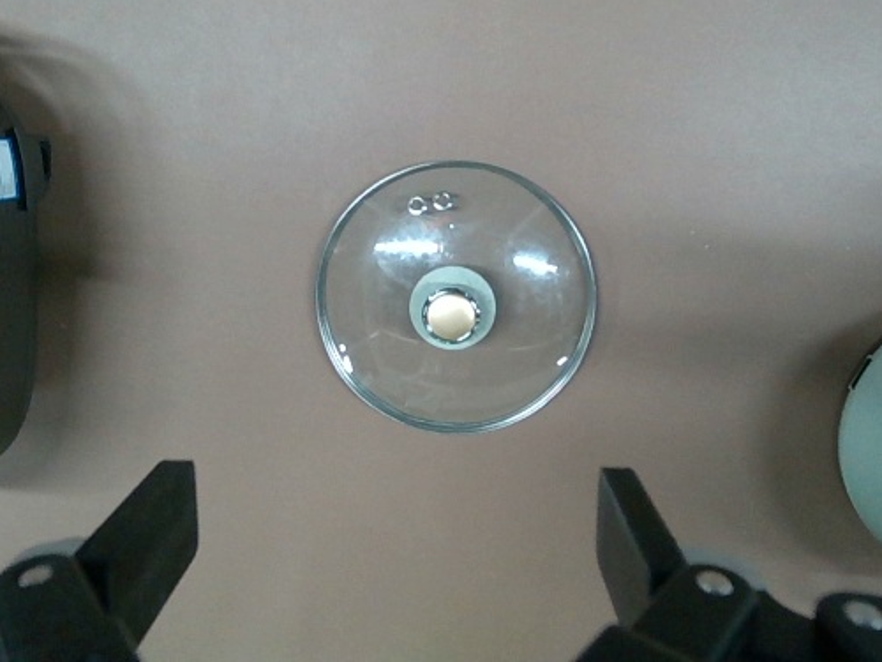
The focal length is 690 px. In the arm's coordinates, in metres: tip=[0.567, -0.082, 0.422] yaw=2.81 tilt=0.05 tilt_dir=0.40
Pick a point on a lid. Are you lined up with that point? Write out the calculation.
Lid: pixel (457, 286)
Where the gripper would land: (449, 257)
Offset right in the image ~ 0.007 m
Offset up in the image ~ -0.018 m
Image right, in the arm's axes = (cos(yaw), sin(yaw)) = (cos(2.81), sin(2.81)) = (-0.946, 0.326)
Image up, in the arm's axes = (-sin(yaw), cos(yaw)) = (-0.326, -0.946)
Move = offset right * image right + offset up * image up = 0.007 * (-0.946, 0.326) + (-0.018) * (-0.326, -0.946) = (-0.001, 0.019) m
New position = tip + move = (0.567, -0.082) + (-0.001, 0.019) = (0.566, -0.063) m
Length of the move = sqrt((-0.001)**2 + 0.019**2) = 0.019 m
Lined up (within 0.02 m)? 0.019 < 0.02, so yes
